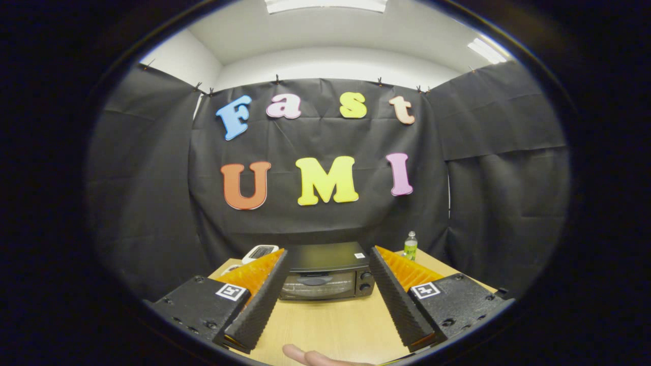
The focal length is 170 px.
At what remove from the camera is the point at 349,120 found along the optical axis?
3.622 feet

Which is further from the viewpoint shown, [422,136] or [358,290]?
[422,136]

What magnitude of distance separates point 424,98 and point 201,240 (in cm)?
234.8

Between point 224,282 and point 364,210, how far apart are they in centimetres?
95.0

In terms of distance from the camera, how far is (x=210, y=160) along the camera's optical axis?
91.0cm

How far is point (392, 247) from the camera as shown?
983 millimetres

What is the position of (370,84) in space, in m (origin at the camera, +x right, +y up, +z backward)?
(0.375, 1.111, -1.203)

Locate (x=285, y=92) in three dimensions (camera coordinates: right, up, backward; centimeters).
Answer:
(-35.5, 88.5, -108.2)

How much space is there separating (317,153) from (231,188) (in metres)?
0.60

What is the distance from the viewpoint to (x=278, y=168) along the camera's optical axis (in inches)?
38.49

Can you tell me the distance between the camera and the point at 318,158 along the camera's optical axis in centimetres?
103.2

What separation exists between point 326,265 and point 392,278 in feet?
1.44

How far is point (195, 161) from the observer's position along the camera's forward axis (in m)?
0.86

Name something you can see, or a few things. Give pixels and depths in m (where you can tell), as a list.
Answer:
- light wood table (330, 325)
- black toaster oven (325, 272): 0.427 m

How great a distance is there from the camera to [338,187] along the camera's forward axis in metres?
1.00

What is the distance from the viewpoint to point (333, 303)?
446 mm

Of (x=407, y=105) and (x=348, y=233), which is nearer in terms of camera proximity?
(x=348, y=233)
